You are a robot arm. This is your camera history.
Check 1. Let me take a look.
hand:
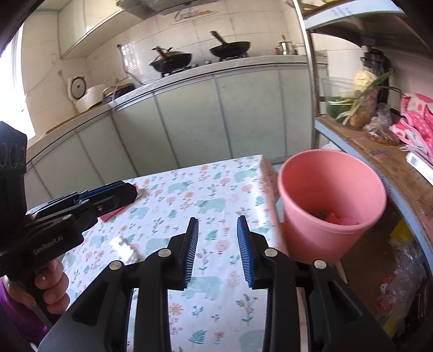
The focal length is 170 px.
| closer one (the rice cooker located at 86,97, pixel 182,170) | pixel 182,170 |
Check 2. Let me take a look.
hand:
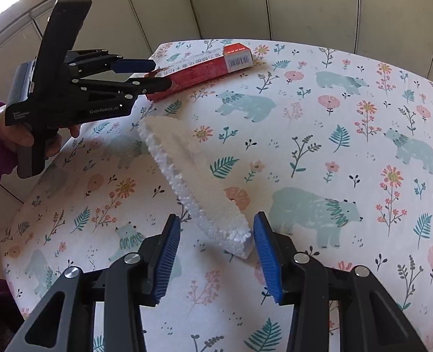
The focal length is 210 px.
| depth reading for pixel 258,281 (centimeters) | 12 |
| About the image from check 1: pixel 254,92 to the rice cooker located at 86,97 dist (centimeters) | 134 |
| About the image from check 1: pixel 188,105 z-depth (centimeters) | 96 |
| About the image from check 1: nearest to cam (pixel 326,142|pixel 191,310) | pixel 191,310 |
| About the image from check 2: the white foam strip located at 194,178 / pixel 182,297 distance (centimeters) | 8 |
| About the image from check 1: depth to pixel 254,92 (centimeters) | 90 |
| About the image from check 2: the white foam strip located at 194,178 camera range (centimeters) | 12 |
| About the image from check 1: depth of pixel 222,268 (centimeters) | 22 |
